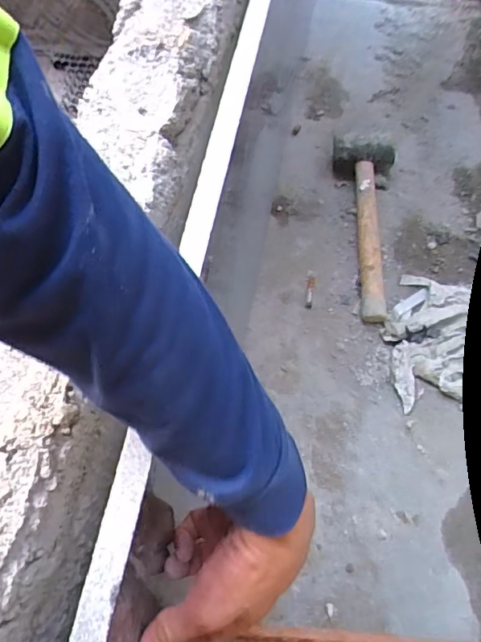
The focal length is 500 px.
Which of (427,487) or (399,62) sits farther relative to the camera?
(399,62)

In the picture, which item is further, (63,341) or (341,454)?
(341,454)

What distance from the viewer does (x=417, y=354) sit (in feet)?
2.223

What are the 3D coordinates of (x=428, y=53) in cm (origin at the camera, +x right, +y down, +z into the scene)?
(37.7, -53.7, 100.0)

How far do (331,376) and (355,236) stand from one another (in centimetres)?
23.9

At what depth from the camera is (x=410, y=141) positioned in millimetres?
888

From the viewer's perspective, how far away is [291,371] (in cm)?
68.9

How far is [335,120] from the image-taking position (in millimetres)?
920

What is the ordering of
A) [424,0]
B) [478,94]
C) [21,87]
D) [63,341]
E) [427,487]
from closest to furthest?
[21,87] → [63,341] → [427,487] → [478,94] → [424,0]

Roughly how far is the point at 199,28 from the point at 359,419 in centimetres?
49.0

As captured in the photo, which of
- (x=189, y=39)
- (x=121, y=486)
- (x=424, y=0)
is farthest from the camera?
(x=424, y=0)

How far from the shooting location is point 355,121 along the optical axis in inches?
35.90

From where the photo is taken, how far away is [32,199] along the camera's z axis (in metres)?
0.166

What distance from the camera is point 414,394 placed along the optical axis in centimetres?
66.2

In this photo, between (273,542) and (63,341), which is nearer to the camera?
(63,341)

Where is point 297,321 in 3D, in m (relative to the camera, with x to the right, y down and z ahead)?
(0.083, 0.001, 0.727)

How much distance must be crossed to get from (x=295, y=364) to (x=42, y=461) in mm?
440

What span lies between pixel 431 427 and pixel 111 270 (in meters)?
0.579

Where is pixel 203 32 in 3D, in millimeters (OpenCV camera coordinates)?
(-35, -279, 482)

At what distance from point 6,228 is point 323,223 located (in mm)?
688

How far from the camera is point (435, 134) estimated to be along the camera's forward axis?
89.6 cm

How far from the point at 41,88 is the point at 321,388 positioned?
0.569 meters

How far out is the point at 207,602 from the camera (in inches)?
11.82
